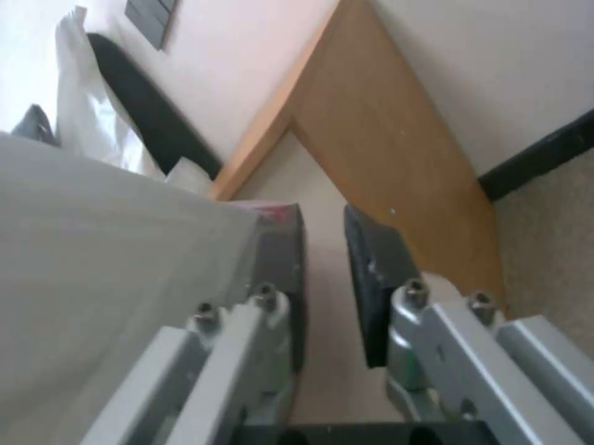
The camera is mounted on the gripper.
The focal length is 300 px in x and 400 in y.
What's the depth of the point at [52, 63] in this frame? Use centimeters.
66.1cm
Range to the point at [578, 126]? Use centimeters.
50.8cm
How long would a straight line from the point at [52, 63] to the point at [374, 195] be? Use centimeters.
74.8cm
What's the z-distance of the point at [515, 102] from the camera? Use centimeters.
52.6cm
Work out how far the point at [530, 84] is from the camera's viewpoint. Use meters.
0.506m
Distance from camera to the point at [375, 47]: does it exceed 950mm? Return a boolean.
false
